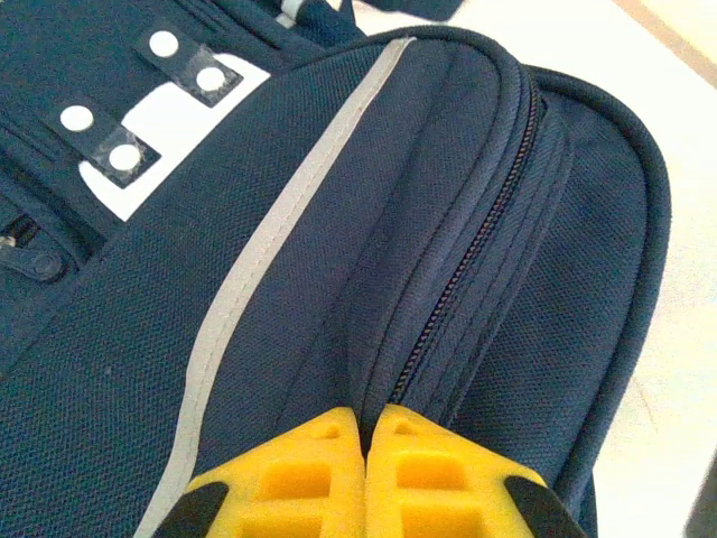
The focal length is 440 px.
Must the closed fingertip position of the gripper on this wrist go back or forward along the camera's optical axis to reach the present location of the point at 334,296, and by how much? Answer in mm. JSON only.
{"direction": "forward", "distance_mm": 29}

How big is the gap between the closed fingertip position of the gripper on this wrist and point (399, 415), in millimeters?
12

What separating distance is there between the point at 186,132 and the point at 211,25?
7.8 centimetres

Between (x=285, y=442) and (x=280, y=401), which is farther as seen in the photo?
(x=280, y=401)

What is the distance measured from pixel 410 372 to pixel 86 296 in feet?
0.381

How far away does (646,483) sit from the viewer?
0.282 meters

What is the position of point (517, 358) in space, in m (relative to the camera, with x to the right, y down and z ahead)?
(0.039, 0.022, 0.110)

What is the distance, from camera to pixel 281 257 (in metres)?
0.131

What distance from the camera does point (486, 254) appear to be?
103mm

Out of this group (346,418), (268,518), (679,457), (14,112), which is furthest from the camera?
(679,457)

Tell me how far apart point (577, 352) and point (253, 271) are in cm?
9.0

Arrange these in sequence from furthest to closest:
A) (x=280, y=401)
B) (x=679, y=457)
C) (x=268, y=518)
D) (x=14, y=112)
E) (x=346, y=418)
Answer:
(x=679, y=457) > (x=14, y=112) > (x=280, y=401) > (x=346, y=418) > (x=268, y=518)

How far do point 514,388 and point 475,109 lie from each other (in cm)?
7.2

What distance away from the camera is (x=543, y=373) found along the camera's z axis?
0.106 meters

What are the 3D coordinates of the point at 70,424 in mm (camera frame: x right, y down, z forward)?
(-87, 47, 132)

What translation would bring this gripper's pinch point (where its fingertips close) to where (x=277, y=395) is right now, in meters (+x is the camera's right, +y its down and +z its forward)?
(-0.024, 0.000, 0.026)

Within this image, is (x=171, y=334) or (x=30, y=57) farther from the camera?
(x=30, y=57)

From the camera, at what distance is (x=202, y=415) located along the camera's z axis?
0.126m

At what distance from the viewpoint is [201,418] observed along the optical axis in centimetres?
12.6

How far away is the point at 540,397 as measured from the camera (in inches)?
4.09

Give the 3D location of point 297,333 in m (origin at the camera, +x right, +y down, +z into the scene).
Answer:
(-0.017, 0.018, 0.122)

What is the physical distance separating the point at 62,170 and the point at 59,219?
0.022 meters

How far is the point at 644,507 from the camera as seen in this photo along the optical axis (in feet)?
0.907

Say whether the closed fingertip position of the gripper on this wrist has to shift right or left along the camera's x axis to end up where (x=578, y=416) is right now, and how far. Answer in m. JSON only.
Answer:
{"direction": "right", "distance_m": 0.050}

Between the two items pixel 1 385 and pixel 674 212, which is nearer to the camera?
pixel 1 385

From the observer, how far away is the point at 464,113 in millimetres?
117

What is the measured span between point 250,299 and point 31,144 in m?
0.152
